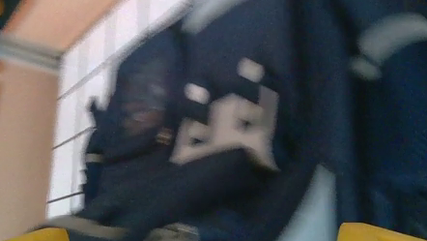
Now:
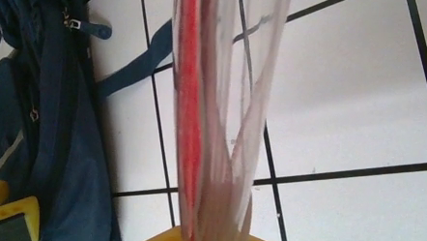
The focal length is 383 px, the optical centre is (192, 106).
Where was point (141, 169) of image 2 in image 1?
hidden
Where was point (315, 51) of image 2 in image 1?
out of view
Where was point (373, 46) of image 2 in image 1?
out of view
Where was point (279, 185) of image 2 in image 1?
out of view
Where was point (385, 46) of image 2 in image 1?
out of view
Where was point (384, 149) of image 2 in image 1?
out of view
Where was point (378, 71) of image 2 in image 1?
out of view
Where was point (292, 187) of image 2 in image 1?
out of view
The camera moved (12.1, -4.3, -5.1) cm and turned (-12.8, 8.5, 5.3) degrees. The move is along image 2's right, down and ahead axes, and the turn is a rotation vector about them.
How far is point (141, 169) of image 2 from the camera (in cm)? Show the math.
In image 1: hidden, so can't triangulate
Depth by eye ≈ 33.6 cm
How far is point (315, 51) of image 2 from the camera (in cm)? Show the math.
In image 1: out of view, so can't triangulate
Depth by eye ≈ 23.1 cm
